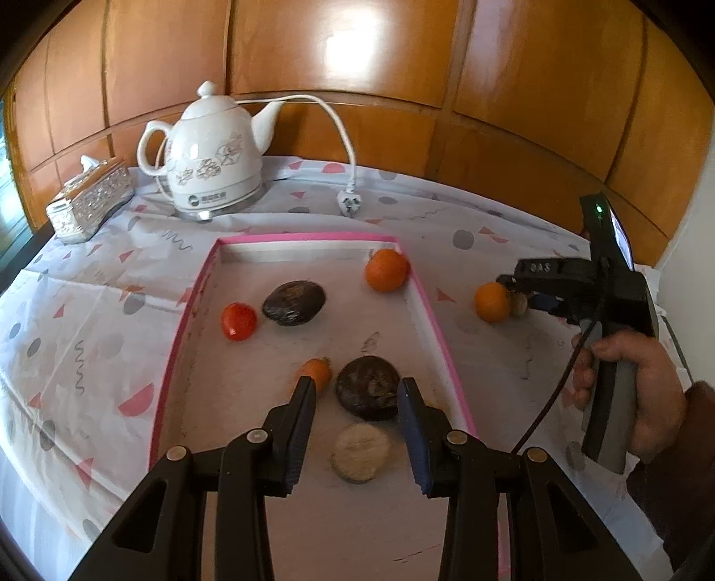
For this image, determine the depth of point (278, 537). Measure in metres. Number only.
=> 0.111
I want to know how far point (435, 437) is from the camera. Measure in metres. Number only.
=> 0.077
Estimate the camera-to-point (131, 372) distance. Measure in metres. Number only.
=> 0.166
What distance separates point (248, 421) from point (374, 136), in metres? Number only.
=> 0.448
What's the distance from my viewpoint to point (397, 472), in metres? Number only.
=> 0.148
